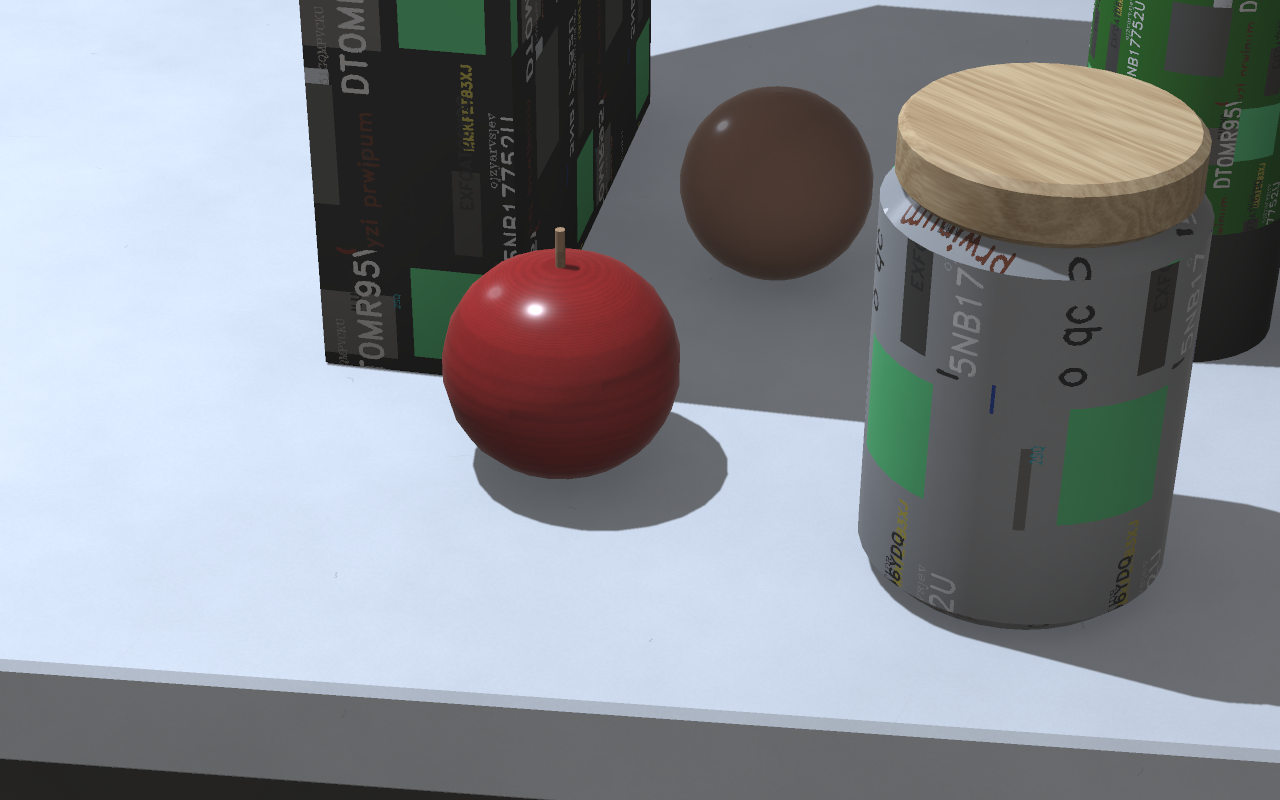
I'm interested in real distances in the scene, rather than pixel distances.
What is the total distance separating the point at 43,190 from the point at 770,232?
0.792 ft

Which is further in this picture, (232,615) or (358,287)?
(358,287)

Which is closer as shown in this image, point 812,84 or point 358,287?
point 358,287

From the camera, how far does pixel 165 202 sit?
2.405 feet

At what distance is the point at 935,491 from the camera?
52.7cm

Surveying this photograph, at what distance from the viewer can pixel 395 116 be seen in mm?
603

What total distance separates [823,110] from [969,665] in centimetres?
19.7

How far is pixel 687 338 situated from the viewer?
661 mm

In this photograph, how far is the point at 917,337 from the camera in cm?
51.3

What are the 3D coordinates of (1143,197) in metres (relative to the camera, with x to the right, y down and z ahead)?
(0.105, -0.042, 0.486)

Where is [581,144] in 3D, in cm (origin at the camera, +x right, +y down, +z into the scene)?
(-1.7, -7.6, 68.9)

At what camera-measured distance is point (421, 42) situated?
59.1 cm

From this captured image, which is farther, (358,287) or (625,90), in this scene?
(625,90)

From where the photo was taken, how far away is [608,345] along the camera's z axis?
0.57 m

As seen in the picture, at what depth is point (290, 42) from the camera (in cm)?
84.5

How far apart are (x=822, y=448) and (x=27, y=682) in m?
0.21

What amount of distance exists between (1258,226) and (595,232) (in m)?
0.20

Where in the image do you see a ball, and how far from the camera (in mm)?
[776, 183], 654 mm
